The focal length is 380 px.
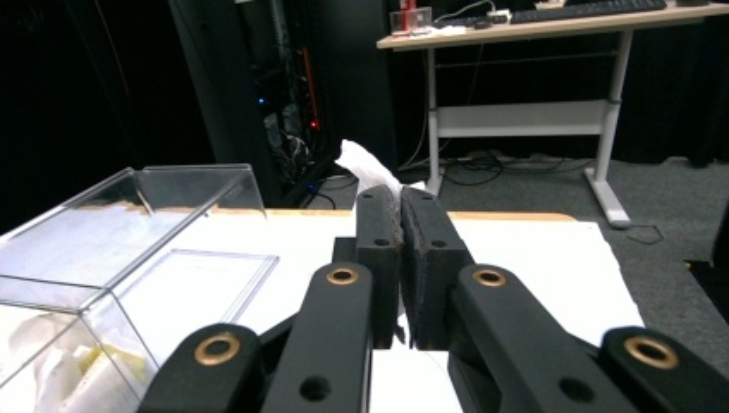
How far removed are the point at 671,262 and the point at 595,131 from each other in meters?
0.61

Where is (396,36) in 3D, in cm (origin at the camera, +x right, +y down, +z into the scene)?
(11.3, -59.2, 130.5)

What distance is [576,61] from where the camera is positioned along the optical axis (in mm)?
1536

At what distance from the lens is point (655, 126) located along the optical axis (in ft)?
5.58

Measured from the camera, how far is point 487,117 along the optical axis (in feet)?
5.50

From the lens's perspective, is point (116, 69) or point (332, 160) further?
point (332, 160)

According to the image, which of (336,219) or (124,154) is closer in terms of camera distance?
(336,219)

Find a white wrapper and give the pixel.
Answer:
[365,169]

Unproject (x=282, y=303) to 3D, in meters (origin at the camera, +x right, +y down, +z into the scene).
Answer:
(-0.074, 0.090, 0.343)

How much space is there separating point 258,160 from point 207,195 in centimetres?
124.3

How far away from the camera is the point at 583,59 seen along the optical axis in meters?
1.52

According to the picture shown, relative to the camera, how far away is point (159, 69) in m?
1.32

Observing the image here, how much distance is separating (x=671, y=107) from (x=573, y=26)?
90.2 cm

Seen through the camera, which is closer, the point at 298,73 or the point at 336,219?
the point at 336,219

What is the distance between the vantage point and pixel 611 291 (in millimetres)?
310

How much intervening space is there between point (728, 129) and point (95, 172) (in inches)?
102.59

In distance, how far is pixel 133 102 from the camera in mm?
1378

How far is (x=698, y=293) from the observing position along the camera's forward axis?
108.3 cm
